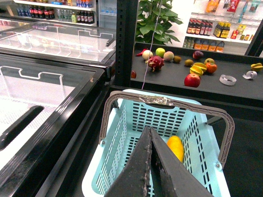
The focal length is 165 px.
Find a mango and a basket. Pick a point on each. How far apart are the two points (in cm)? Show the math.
Mango: pixel (176, 148), depth ≈ 57.6 cm
Basket: pixel (89, 171), depth ≈ 34.3 cm
Gap across the image ≈ 24.8 cm
Depth gap = 57.6 - 34.3 = 23.3 cm
Straight-line distance = √(gap across the image² + depth gap²) = √(24.8² + 23.3²) = 34.0 cm
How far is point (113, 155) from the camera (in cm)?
48.3
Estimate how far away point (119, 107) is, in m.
0.519
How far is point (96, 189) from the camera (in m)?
0.349
